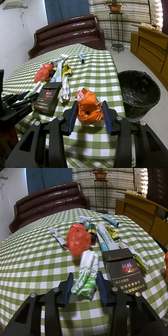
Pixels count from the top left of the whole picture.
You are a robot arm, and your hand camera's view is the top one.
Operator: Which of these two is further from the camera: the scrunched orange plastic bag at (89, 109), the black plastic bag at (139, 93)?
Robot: That would be the black plastic bag.
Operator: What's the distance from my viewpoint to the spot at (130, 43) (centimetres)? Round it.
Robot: Somewhere near 136 centimetres.
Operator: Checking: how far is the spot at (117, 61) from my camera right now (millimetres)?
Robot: Depth: 1330 millimetres.
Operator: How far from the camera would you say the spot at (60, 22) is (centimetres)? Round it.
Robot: Somewhere near 160 centimetres.
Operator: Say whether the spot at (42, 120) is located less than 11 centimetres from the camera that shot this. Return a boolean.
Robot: false
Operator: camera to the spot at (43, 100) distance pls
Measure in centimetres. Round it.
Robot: Close to 17 centimetres.
